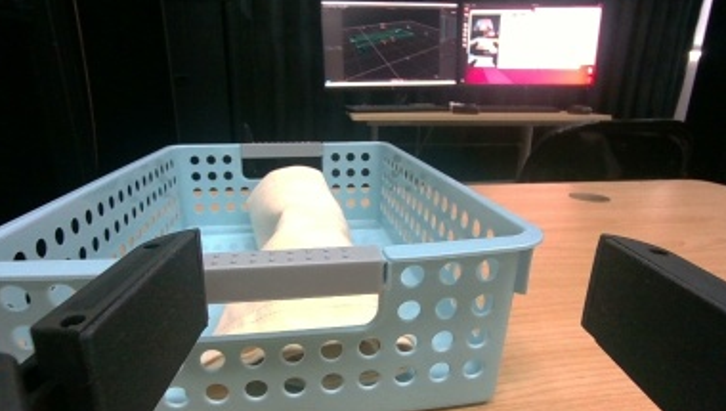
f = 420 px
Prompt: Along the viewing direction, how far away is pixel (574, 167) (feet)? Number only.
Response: 3.5

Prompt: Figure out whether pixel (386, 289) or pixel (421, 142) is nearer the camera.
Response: pixel (386, 289)

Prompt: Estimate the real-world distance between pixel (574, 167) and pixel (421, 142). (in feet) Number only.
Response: 3.9

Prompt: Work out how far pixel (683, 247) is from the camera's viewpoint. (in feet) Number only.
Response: 1.2

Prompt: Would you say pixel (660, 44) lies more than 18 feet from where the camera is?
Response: No.

